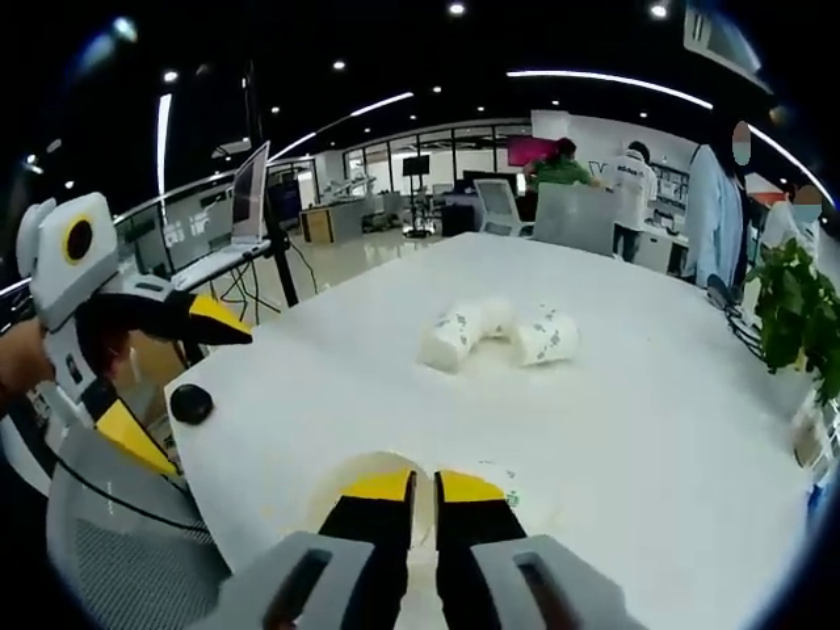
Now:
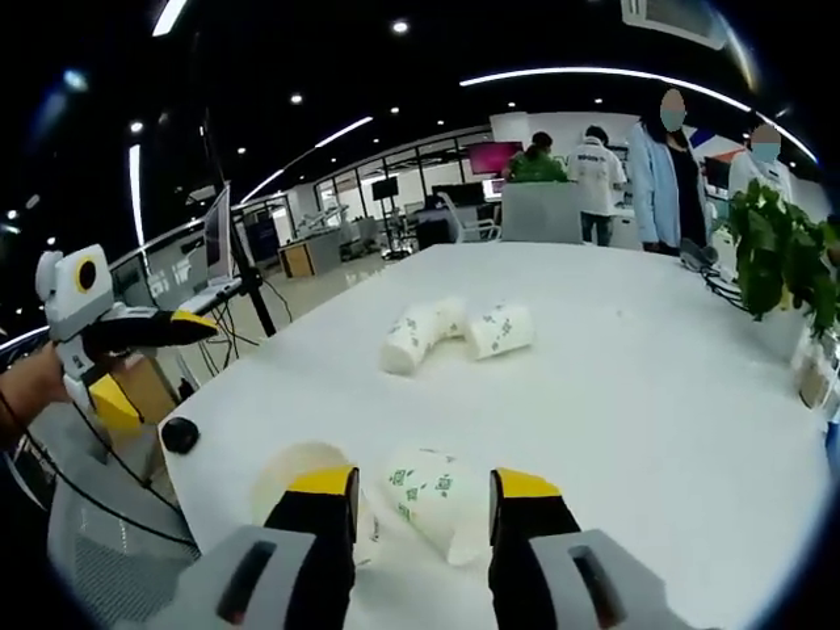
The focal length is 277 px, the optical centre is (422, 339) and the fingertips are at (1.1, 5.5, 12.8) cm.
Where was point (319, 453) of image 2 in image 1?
[381, 460]
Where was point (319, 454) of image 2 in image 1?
[381, 461]
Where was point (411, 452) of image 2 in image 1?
[472, 464]
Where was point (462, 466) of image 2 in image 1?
[523, 483]
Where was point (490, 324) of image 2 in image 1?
[539, 333]
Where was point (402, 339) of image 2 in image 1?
[451, 335]
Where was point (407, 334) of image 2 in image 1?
[456, 330]
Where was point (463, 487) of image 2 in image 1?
[527, 506]
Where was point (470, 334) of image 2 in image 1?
[517, 339]
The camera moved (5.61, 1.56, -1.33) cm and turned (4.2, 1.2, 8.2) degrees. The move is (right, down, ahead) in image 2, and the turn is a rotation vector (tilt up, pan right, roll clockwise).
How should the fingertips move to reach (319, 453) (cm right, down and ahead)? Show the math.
Match in image 1: (381, 460)
Lens distortion: too large to triangulate
Estimated depth ~ 16.0 cm
Right of the camera ~ -6.7 cm
Down from the camera ~ 7.4 cm
From the fingertips = (right, down, depth) - fingertips = (-6.7, 7.4, 16.0) - (1.1, 5.5, 12.8) = (-7.8, 1.9, 3.2) cm
Would closing now pinch that exact spot? no
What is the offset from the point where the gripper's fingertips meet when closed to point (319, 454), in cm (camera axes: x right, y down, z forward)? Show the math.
Match in image 1: (381, 461)
Lens distortion: too large to triangulate
Estimated depth ~ 16.0 cm
Right of the camera ~ -6.7 cm
Down from the camera ~ 7.5 cm
From the fingertips = (right, down, depth) - fingertips = (-6.7, 7.5, 16.0) - (1.1, 5.5, 12.8) = (-7.8, 2.0, 3.2) cm
Would closing now pinch that exact spot? no
